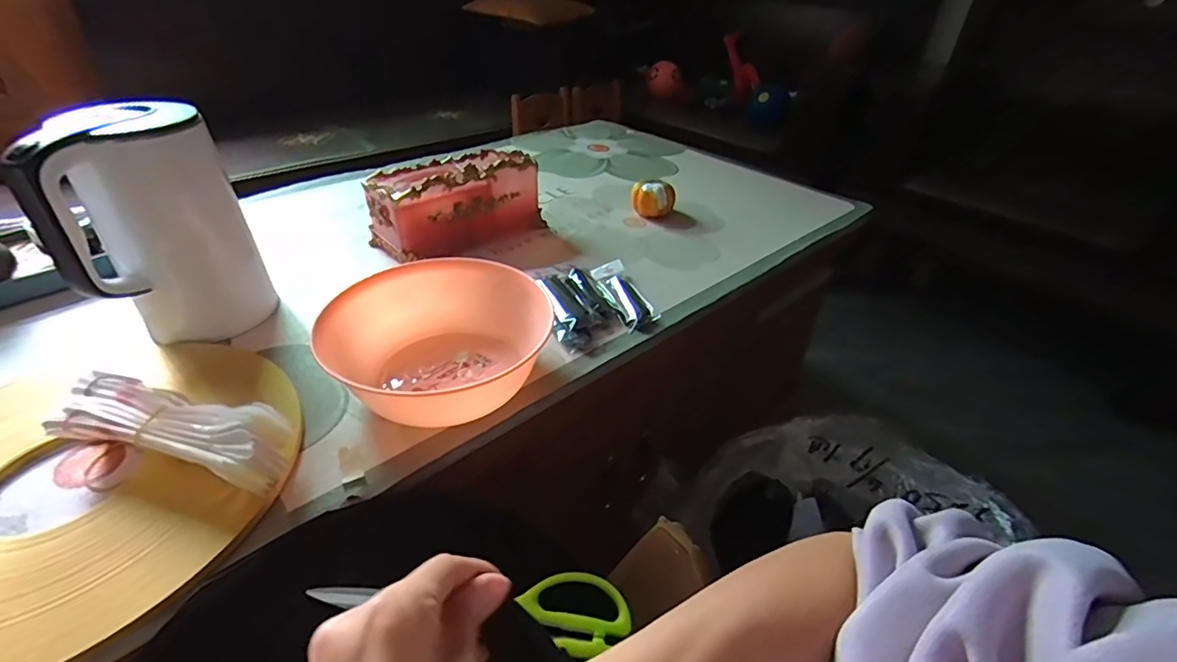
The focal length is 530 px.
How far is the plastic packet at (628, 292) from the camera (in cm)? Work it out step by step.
Edge pixels: (602, 264), (650, 331)
Actual size: about 11.7 cm
Apparent size = sqrt((650 - 602)^2 + (331 - 264)^2) = 82 px
Distance = focal length * actual size / apparent size = 530 * 11.7 / 82 = 75.6 cm
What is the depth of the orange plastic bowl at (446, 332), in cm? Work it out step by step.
Edge pixels: (310, 334), (552, 332)
Actual size: about 27.1 cm
Apparent size = sqrt((552 - 310)^2 + (334 - 332)^2) = 242 px
Distance = focal length * actual size / apparent size = 530 * 27.1 / 242 = 59.4 cm
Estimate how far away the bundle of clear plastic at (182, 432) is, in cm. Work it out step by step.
Edge pixels: (66, 399), (288, 462)
Actual size: about 20.8 cm
Apparent size = sqrt((288 - 66)^2 + (462 - 399)^2) = 231 px
Distance = focal length * actual size / apparent size = 530 * 20.8 / 231 = 47.7 cm
